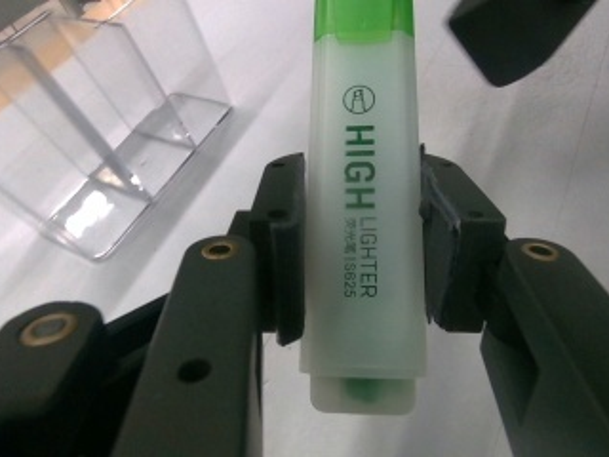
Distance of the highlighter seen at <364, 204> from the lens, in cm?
8.0
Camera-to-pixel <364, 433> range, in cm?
14.6
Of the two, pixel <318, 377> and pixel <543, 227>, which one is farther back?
pixel <543, 227>
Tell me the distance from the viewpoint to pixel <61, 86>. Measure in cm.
17.5
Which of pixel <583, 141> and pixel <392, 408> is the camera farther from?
pixel <583, 141>
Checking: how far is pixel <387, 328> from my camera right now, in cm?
7.5
